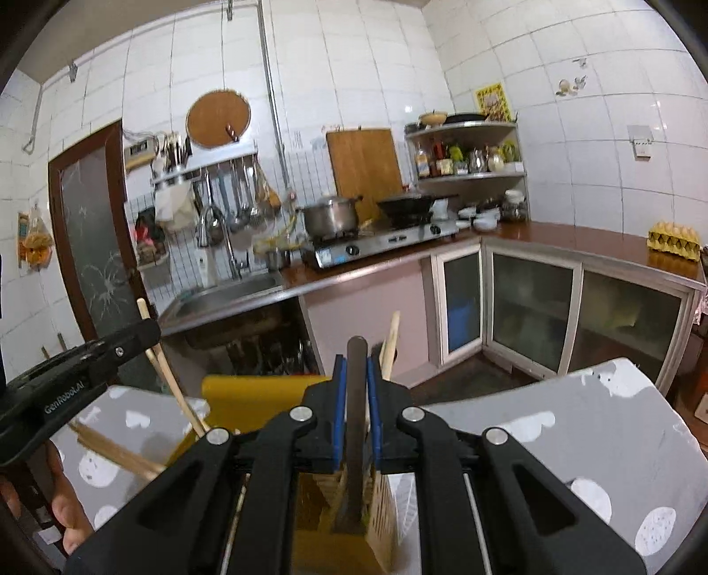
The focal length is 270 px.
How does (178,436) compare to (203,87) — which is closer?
(178,436)

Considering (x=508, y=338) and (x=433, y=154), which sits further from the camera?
(x=433, y=154)

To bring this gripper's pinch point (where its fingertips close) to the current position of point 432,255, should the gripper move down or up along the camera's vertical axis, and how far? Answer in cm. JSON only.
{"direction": "up", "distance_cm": 18.5}

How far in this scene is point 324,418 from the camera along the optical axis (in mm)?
80

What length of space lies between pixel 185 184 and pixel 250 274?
58.2 cm

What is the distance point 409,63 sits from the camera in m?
1.440

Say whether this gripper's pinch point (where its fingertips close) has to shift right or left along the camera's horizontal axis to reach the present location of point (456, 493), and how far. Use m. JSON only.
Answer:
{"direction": "right", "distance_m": 0.022}

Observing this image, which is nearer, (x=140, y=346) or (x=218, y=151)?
(x=140, y=346)

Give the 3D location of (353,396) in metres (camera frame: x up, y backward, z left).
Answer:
(-0.047, -0.114, 0.001)

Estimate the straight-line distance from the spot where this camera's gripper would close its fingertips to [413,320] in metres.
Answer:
1.158

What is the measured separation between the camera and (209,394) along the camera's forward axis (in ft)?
0.544

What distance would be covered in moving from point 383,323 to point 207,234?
85.4 centimetres

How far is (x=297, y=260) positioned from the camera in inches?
55.30

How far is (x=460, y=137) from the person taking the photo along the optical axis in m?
1.465

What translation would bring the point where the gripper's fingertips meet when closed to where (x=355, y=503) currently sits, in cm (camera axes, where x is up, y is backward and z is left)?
(-4.7, 4.7, 0.1)

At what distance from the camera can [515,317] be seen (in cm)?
118.8

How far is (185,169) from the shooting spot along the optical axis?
1.074m

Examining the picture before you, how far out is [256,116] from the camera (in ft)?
3.961

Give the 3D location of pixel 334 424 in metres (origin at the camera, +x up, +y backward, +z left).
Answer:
(-0.042, -0.078, 0.007)

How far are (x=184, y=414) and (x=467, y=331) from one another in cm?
133.3

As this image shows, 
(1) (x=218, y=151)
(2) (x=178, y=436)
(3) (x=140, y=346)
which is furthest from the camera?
(1) (x=218, y=151)

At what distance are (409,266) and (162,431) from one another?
106.6cm

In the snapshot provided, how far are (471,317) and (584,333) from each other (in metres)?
0.620

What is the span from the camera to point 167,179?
3.435 feet

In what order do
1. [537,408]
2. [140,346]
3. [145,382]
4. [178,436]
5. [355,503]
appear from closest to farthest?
[355,503] < [140,346] < [537,408] < [178,436] < [145,382]

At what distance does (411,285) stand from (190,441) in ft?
3.638

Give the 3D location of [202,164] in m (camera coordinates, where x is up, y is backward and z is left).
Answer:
(0.627, -1.102, 0.764)
